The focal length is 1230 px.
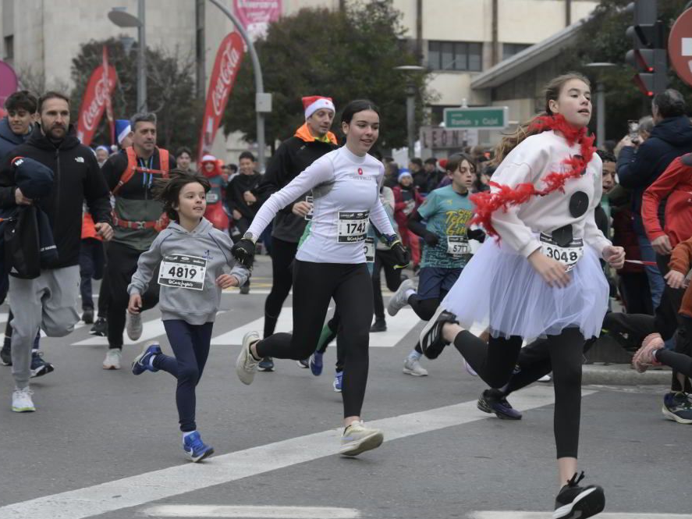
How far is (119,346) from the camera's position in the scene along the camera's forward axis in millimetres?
9801

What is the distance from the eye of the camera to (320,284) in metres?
6.87

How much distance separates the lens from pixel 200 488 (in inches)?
225

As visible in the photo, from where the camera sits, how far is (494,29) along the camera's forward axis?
67.1m

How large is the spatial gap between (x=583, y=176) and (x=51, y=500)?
2.80m

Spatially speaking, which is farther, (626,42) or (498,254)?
(626,42)

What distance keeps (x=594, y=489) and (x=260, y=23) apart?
5123cm

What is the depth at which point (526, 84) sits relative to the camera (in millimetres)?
63021

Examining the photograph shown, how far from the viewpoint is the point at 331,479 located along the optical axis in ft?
19.4

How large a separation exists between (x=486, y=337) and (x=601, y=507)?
309cm

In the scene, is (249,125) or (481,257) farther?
(249,125)

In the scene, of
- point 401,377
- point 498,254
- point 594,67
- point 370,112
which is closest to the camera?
point 498,254

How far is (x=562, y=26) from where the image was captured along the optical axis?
224 ft

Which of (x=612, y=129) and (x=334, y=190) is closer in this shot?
(x=334, y=190)

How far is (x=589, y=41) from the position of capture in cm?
4758

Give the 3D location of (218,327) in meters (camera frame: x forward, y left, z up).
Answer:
(12.70, 1.32, -0.70)

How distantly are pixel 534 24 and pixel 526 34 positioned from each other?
2.40ft

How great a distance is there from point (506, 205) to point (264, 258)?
19842 millimetres

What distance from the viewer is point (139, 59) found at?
3155cm

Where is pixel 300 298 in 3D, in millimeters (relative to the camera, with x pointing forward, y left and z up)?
(6906, 253, -218)

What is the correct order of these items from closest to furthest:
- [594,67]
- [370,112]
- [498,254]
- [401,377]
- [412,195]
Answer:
[498,254], [370,112], [401,377], [412,195], [594,67]

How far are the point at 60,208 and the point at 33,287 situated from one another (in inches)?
23.0

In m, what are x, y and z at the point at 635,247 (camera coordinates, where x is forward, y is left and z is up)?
(9.58, -2.25, 0.09)
